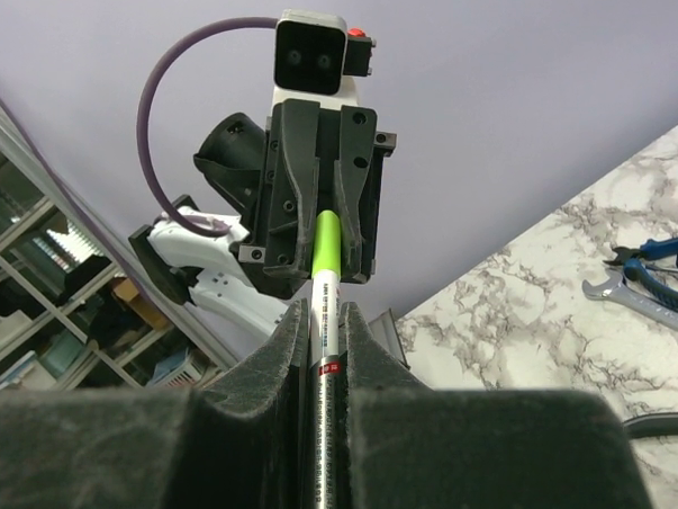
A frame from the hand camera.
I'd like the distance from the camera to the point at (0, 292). 230.9 centimetres
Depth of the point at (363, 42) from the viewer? 26.4 centimetres
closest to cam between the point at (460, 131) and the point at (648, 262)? The point at (648, 262)
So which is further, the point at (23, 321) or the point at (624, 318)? The point at (23, 321)
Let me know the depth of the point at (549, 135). 73.8 centimetres
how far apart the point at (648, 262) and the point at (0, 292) 279.7 centimetres
